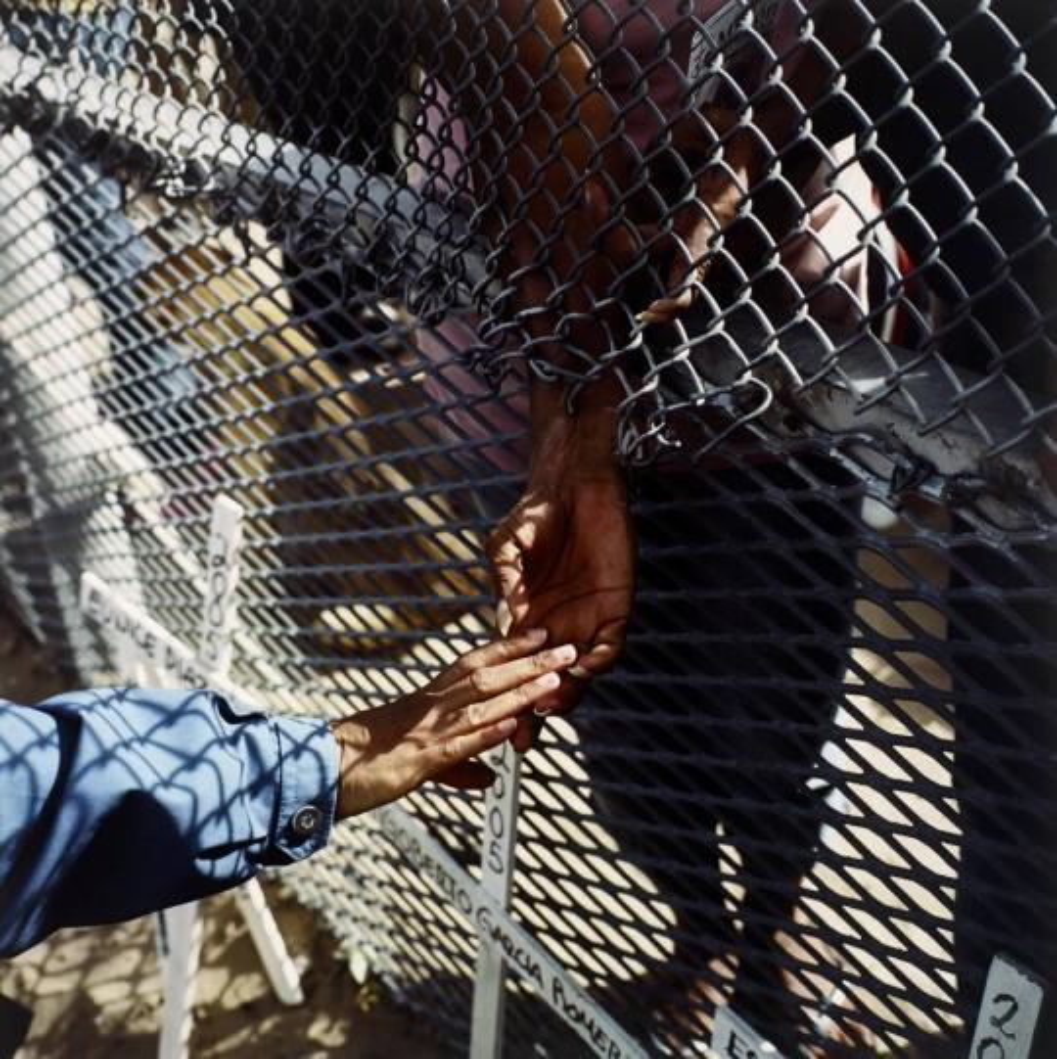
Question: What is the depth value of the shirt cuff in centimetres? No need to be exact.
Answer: Approx. 113 cm.

